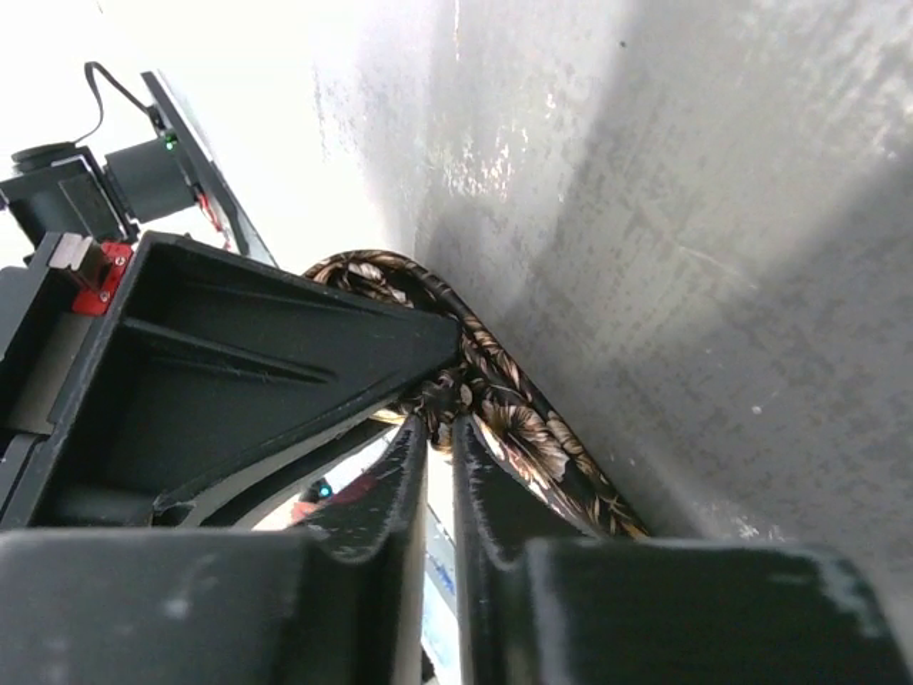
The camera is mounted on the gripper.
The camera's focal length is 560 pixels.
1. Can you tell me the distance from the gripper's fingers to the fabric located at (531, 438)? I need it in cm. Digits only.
2.7
